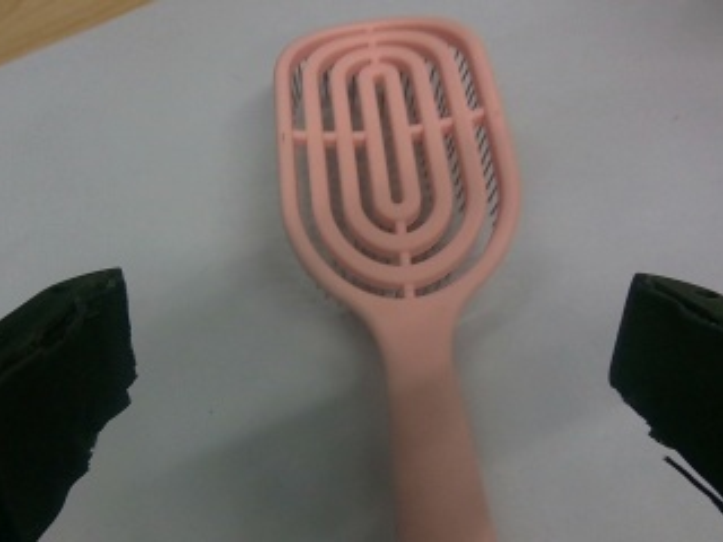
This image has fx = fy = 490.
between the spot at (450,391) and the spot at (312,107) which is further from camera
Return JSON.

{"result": "spot at (312,107)"}

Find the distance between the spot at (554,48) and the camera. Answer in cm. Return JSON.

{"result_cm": 21}

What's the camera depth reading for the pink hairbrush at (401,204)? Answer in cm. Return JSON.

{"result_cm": 15}

